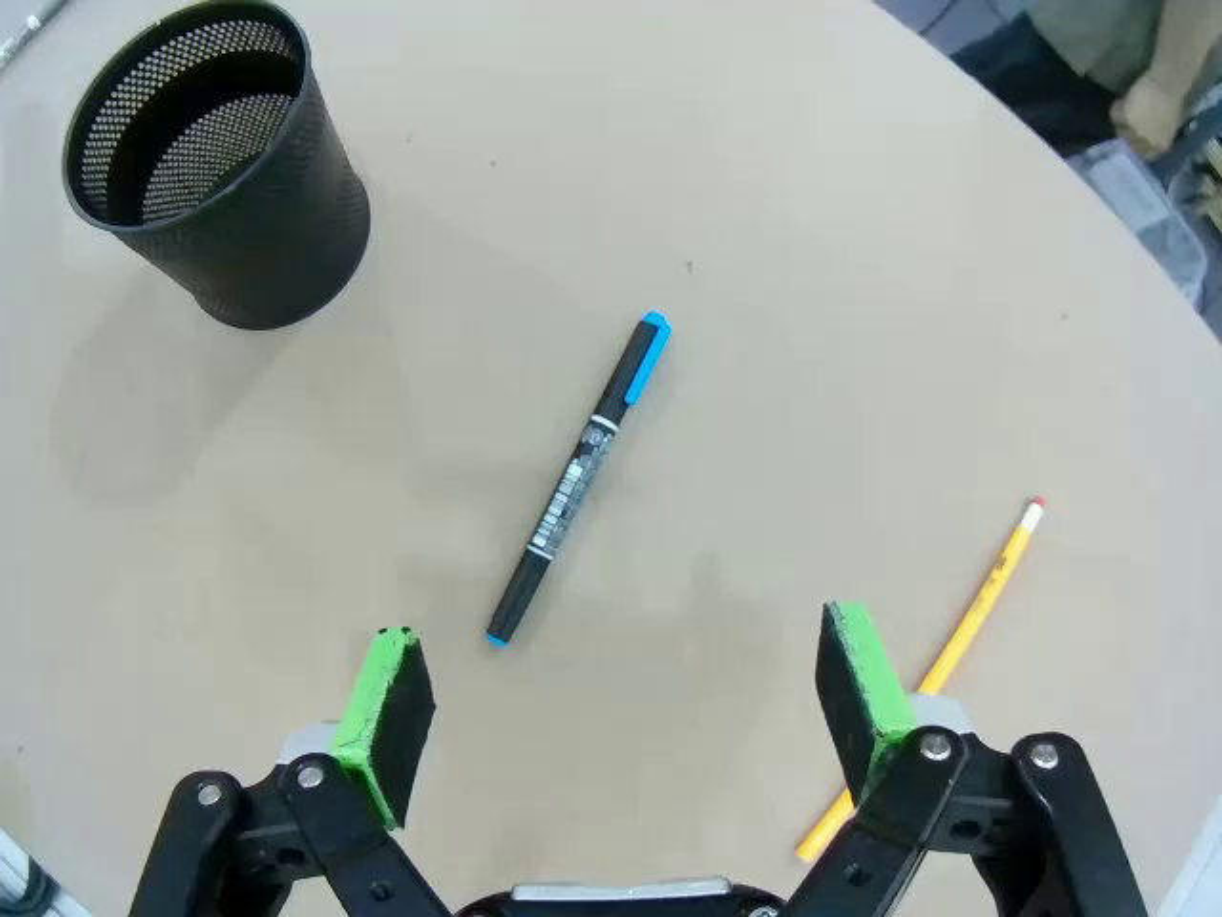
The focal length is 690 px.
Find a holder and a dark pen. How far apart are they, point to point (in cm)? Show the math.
Holder: at (216, 161), depth ≈ 21.6 cm
Dark pen: at (577, 480), depth ≈ 24.1 cm
Difference in the image plane ≈ 18.6 cm
Depth difference = 24.1 − 21.6 = 2.5 cm
Distance = √(difference in the image plane² + depth difference²) = √(18.6² + 2.5²) = 18.8 cm
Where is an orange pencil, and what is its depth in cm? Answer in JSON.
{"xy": [936, 669], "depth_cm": 26.0}
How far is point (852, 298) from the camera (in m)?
0.273
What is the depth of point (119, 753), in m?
0.212
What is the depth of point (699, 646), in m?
0.251
